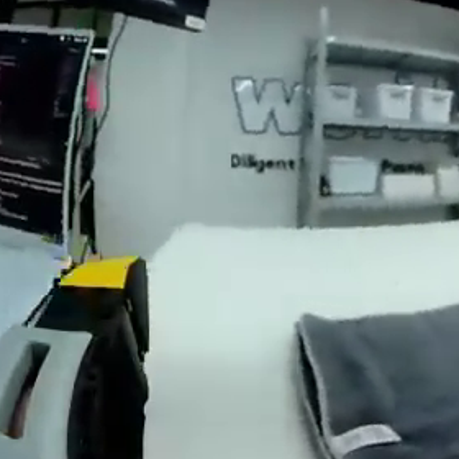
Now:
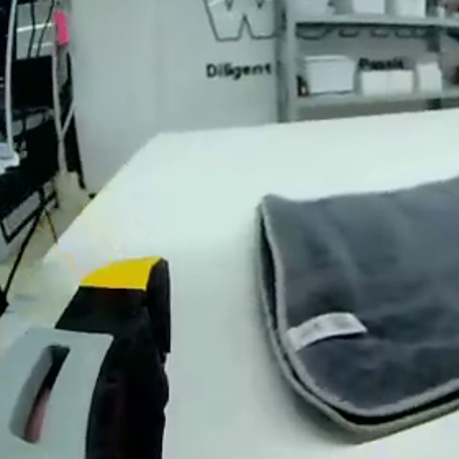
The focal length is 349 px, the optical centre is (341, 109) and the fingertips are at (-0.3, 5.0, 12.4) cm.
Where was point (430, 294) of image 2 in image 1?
[455, 408]
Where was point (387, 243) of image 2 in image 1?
[416, 363]
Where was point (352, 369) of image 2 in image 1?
out of view
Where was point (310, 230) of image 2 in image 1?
[346, 350]
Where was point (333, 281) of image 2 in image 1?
[370, 397]
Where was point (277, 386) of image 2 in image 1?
out of view
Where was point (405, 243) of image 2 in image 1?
[432, 363]
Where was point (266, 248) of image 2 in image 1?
[307, 366]
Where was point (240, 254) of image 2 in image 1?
[280, 366]
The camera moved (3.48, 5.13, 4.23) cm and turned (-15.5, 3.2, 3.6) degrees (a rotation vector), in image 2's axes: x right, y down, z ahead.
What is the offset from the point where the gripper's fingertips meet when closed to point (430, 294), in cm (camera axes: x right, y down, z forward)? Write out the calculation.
Same point in image 1: (455, 408)
Lens distortion: too large to triangulate
Depth by eye ≈ 24.7 cm
Right of the camera ≈ 7.2 cm
Down from the camera ≈ 14.9 cm
From the fingertips = (right, down, depth) - fingertips = (7.2, 14.9, 24.7) - (-0.3, 5.0, 12.4) = (7.5, 9.9, 12.3) cm
If I closed now, would that point be between the fingertips? no
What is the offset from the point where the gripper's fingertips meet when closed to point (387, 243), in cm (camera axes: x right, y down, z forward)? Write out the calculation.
Same point in image 1: (416, 363)
Lens distortion: too large to triangulate
Depth by eye ≈ 33.5 cm
Right of the camera ≈ 4.7 cm
Down from the camera ≈ 13.6 cm
From the fingertips = (right, down, depth) - fingertips = (4.7, 13.6, 33.5) - (-0.3, 5.0, 12.4) = (5.0, 8.6, 21.1) cm
If I closed now, would that point be between the fingertips? no
